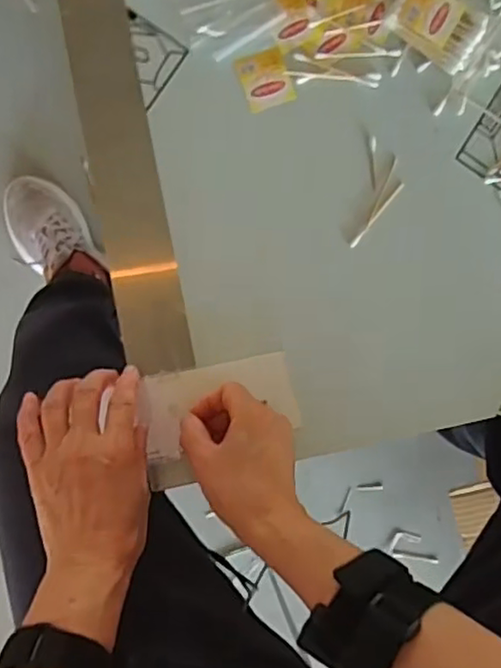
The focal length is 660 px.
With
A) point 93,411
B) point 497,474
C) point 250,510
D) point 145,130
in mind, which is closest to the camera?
point 250,510

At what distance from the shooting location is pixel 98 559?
1.334 ft

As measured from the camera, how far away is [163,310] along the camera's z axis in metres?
0.51

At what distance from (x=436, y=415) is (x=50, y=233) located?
1.882 ft

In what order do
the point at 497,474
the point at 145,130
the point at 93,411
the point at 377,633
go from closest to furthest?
1. the point at 377,633
2. the point at 93,411
3. the point at 145,130
4. the point at 497,474

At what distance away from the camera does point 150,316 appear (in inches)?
20.07

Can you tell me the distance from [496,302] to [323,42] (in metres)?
0.25

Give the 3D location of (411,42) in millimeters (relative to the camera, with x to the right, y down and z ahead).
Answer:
(129, -233, 533)

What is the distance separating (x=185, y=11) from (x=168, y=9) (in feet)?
0.04

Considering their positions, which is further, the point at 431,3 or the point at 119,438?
the point at 431,3

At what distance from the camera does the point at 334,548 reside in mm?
376

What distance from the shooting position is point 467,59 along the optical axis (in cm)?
53.6

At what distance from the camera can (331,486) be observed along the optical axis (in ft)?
3.14

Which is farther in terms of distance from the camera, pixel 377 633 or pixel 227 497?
pixel 227 497

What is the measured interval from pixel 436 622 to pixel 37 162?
81.3cm

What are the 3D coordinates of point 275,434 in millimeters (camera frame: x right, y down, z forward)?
(17, 68, 440)

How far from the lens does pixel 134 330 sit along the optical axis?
1.666 ft

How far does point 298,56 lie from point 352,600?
1.346 feet

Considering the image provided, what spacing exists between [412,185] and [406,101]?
70mm

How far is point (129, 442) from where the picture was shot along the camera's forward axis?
43.7cm

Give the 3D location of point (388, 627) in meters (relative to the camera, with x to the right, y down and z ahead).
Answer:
(0.073, 0.156, 0.341)

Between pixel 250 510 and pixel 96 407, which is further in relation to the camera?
pixel 96 407

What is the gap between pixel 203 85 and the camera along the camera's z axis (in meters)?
0.53
